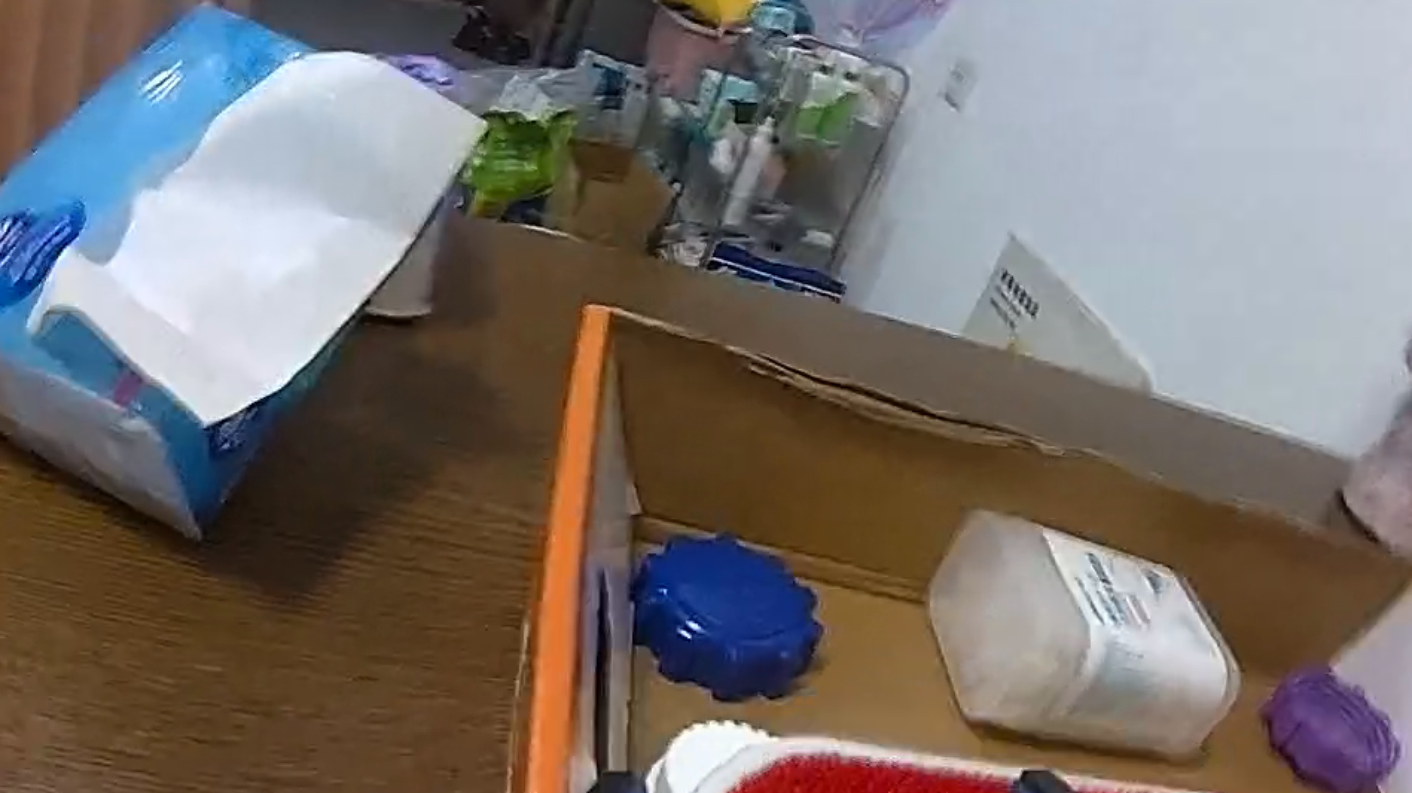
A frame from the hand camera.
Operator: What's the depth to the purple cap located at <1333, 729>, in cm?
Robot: I'd estimate 35.9 centimetres.
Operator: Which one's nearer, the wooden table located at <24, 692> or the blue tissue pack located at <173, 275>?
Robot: The wooden table is in front.
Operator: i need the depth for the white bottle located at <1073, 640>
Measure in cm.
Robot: About 30.1 centimetres from the camera.
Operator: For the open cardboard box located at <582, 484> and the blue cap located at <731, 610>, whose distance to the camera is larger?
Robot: I think the blue cap.
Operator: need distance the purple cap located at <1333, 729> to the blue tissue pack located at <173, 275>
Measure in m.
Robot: Close to 0.383 metres.
